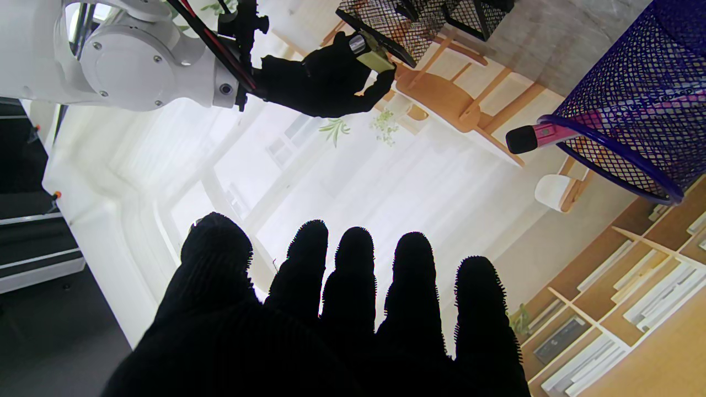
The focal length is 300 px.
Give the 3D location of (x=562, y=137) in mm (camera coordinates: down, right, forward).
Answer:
(-41, 136, 188)

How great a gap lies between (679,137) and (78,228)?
1365 millimetres

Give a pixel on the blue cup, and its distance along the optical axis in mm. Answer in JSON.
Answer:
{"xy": [635, 104], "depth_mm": 162}

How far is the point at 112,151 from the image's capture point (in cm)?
95.2

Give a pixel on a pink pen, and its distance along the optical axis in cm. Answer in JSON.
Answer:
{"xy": [543, 135], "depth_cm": 18.9}

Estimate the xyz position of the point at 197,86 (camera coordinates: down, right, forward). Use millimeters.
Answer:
(-118, -150, 305)

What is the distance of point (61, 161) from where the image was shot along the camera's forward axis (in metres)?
1.05

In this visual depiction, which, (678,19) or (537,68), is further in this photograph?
(537,68)

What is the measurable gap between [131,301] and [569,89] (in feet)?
3.46

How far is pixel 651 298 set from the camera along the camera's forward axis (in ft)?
1.18

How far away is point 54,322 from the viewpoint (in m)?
2.38

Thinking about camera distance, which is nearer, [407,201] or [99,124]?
[407,201]

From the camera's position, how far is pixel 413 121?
52.6cm

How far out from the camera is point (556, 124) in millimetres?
185

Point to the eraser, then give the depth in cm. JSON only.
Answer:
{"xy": [371, 51], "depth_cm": 33.5}

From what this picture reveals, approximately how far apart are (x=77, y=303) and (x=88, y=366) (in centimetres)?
57.6

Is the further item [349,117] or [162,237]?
[162,237]

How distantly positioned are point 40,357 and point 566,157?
3352 millimetres

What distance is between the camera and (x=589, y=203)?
40.1 centimetres

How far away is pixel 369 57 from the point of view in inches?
13.46
